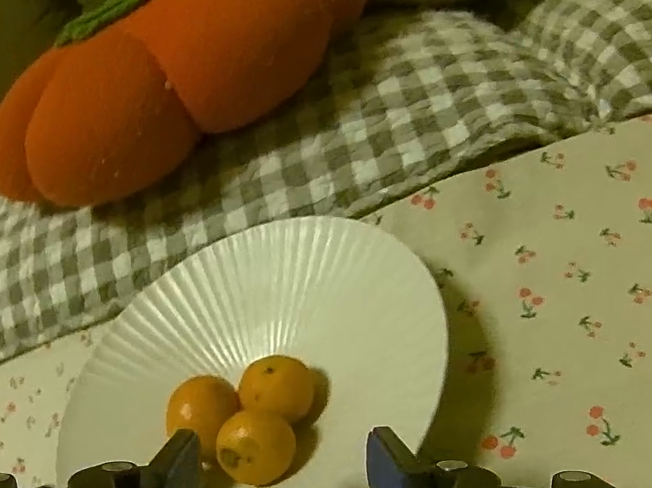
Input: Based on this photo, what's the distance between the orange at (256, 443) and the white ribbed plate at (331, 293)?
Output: 94 millimeters
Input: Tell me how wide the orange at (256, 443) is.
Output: 34 millimeters
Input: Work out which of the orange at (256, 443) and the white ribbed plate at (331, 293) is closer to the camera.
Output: the orange
